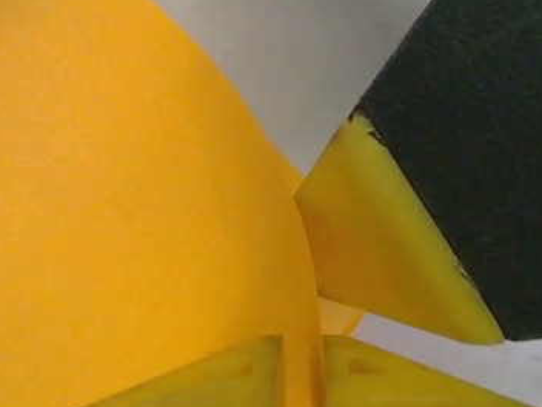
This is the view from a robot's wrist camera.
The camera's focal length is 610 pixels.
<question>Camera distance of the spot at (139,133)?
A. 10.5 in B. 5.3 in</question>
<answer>B. 5.3 in</answer>
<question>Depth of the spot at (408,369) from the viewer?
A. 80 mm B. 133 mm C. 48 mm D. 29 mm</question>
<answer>A. 80 mm</answer>
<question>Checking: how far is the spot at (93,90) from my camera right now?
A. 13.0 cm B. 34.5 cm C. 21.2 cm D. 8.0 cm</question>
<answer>A. 13.0 cm</answer>
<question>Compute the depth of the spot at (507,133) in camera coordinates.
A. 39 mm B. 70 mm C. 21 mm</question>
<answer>B. 70 mm</answer>
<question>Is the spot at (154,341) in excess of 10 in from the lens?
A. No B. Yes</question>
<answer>A. No</answer>
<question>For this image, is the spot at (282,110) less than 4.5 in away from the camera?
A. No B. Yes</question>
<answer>A. No</answer>
